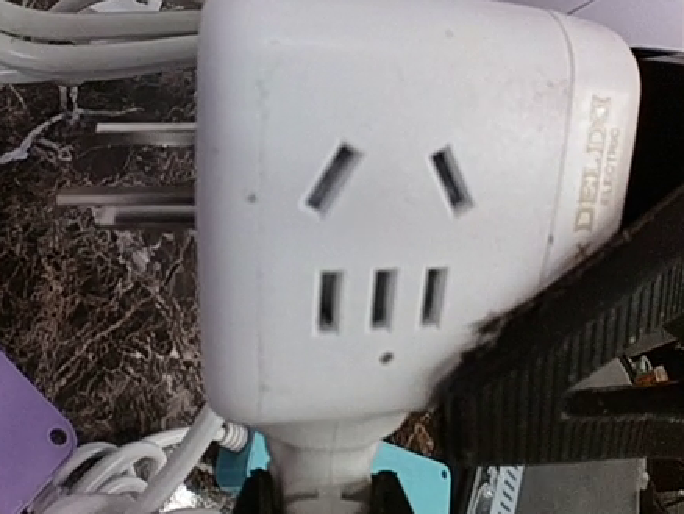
<question>How far away does the spot at (x=483, y=47) sit from the point where this was shot (centimetres)?</question>
<answer>5.5</answer>
<question>Can you tell how far the spot at (x=235, y=257) is from the camera (centimetres)?</question>
<answer>5.9</answer>
<question>Let me know the depth of the spot at (x=558, y=414). Give it in centimetres.</question>
<answer>6.7</answer>
<question>Give me the depth of the spot at (x=233, y=313). Give it in centimetres.</question>
<answer>6.1</answer>
<question>How far is the spot at (x=636, y=249) from where the picture was taken (centimetres)?</question>
<answer>6.3</answer>
<question>If you stretched a string from the spot at (x=498, y=255) straight to the spot at (x=651, y=494), how long would it be (centimetres)?</question>
<answer>85.3</answer>
